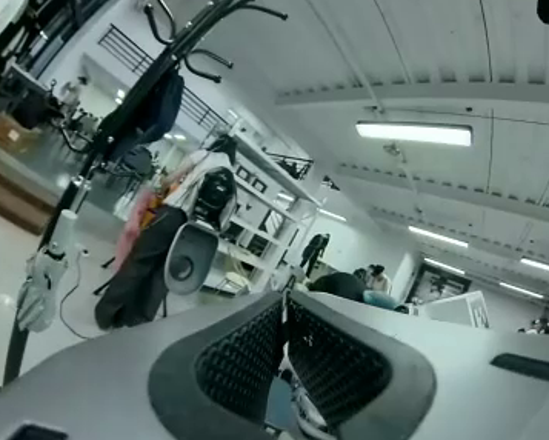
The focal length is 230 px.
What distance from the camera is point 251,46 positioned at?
2346mm

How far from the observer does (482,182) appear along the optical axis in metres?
2.377

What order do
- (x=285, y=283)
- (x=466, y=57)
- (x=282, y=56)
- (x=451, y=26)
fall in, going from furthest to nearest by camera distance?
1. (x=285, y=283)
2. (x=282, y=56)
3. (x=466, y=57)
4. (x=451, y=26)

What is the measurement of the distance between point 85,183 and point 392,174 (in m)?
3.948

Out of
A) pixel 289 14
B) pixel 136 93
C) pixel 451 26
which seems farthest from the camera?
pixel 289 14

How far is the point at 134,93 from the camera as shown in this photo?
44.5cm

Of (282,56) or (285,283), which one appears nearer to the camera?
(282,56)

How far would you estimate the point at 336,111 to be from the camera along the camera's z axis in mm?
2750

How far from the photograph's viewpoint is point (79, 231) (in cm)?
208.4

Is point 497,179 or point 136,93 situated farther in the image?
point 497,179

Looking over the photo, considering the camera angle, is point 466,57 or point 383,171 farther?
point 383,171

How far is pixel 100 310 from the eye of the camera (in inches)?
53.45

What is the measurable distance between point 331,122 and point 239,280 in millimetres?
2437

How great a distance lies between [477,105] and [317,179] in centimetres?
289.3

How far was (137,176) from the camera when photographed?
12.413 ft

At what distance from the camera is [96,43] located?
14.228 feet

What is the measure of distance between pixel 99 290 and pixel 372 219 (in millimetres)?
4493

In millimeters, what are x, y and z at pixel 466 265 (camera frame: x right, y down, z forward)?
(4098, 1141, 4219)

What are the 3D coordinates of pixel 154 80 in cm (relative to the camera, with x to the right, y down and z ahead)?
(-28.8, -31.6, 45.1)

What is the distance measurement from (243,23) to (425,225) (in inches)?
181.32

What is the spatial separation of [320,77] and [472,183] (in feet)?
8.103

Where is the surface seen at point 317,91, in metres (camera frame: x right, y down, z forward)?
(0.536, -1.583, 2.570)

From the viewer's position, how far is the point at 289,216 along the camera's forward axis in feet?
11.822
